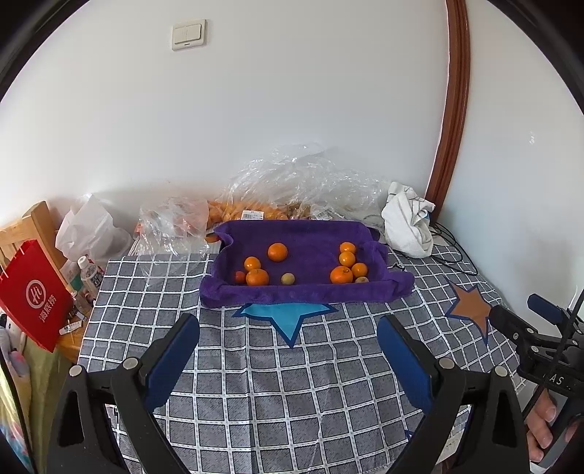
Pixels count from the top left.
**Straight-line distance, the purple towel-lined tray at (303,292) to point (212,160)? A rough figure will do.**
~0.43 m

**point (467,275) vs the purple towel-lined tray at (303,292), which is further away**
The farther one is point (467,275).

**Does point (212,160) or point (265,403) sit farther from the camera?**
Point (212,160) is further away.

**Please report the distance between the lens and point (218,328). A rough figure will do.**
Roughly 0.33 m.

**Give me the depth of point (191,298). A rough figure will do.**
Depth: 0.37 m.

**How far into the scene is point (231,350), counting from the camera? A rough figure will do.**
Roughly 0.31 m.

